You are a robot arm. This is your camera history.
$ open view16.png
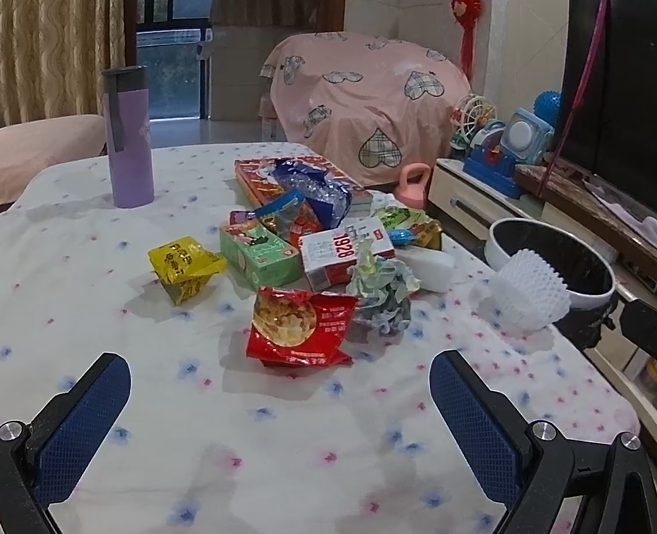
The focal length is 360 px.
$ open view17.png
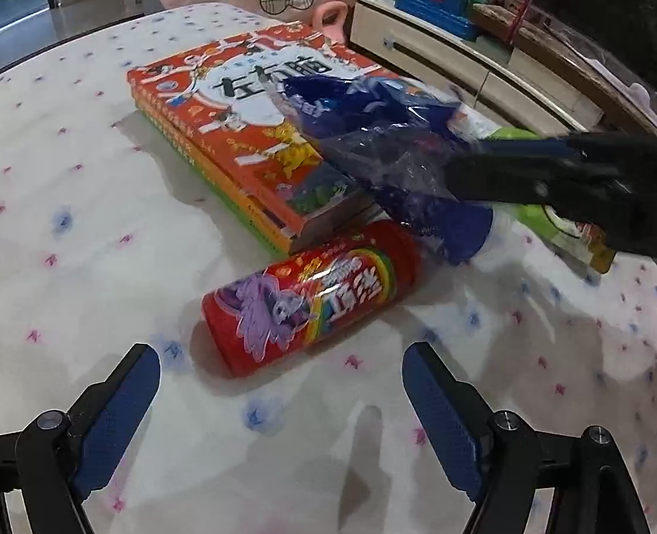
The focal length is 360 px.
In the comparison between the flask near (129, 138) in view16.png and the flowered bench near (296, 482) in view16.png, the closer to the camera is the flowered bench.
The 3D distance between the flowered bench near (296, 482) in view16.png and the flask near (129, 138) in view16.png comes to 0.43 meters.
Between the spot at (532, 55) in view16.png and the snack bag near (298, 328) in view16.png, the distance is 1.79 meters.
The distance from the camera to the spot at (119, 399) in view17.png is 0.08 meters.
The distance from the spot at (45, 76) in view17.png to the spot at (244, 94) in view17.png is 0.24 meters.
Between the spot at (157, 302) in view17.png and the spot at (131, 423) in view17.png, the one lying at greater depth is the spot at (157, 302) in view17.png.
